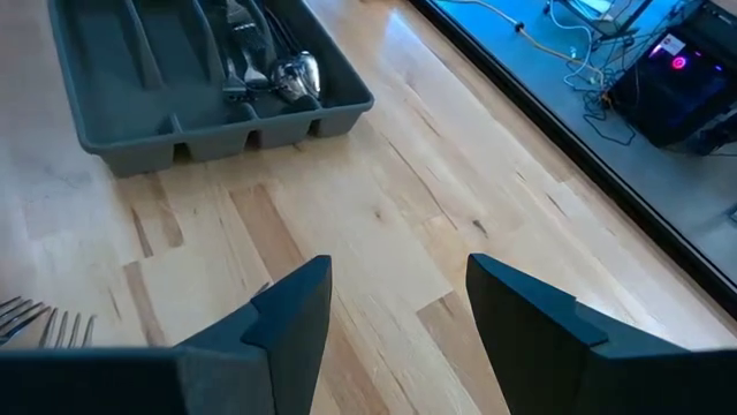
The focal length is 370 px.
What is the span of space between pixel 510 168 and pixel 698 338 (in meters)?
0.244

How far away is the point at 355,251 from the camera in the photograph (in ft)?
1.021

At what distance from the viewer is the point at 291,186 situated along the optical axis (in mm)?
332

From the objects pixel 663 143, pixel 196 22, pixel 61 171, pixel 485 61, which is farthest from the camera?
pixel 663 143

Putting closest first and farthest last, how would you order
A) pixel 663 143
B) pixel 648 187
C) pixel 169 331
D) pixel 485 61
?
pixel 169 331 < pixel 485 61 < pixel 648 187 < pixel 663 143

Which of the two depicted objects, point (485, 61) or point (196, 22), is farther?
point (485, 61)

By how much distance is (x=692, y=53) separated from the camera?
2060mm

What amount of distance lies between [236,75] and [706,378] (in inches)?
16.69

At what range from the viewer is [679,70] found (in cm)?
211.9

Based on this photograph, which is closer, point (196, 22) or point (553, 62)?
point (196, 22)

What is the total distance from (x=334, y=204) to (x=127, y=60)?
25.5cm

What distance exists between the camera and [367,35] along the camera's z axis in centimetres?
51.6

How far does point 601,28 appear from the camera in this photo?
9.374 ft

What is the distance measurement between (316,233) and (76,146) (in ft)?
0.669

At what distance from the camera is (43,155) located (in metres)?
0.285

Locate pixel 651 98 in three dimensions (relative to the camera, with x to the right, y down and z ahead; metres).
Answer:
(1.716, -0.669, 2.250)

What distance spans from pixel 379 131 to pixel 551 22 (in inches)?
125.27

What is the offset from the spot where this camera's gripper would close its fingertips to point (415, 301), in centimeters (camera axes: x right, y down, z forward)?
(2.6, 5.6, 19.0)

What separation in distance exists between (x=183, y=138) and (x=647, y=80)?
2.786 metres

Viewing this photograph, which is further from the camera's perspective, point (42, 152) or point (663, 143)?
point (663, 143)

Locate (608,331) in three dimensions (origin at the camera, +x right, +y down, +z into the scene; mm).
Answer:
(40, 21, 63)

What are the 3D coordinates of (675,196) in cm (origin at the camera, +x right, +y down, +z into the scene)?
(164.9, -6.4, 199.0)

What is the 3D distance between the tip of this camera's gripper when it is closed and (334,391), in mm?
173

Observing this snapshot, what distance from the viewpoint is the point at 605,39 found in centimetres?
282.5

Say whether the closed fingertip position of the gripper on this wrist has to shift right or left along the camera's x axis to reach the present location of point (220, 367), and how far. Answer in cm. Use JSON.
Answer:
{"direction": "left", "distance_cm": 2.7}

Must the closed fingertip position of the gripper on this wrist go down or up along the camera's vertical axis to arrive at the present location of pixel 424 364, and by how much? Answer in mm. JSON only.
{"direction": "down", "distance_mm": 96}

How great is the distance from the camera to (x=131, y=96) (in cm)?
34.2
